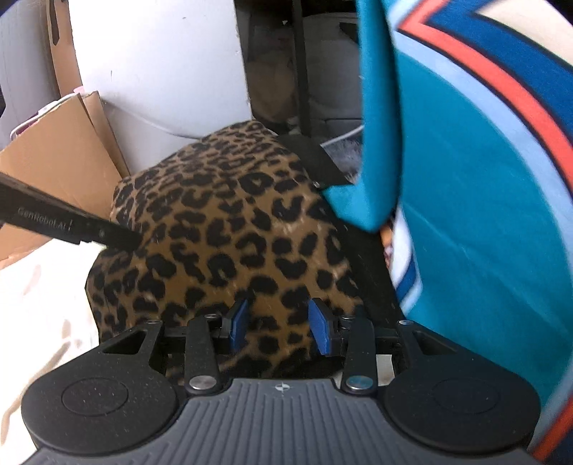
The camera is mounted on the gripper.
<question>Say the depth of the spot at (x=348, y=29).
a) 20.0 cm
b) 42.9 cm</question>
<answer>b</answer>
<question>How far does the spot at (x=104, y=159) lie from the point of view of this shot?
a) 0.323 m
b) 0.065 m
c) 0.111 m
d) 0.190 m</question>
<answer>a</answer>
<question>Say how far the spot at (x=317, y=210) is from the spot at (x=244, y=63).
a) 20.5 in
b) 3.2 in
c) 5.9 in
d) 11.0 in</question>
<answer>d</answer>
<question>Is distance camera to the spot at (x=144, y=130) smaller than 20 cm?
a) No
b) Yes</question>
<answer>a</answer>
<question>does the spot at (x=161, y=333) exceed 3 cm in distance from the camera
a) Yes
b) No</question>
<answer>a</answer>
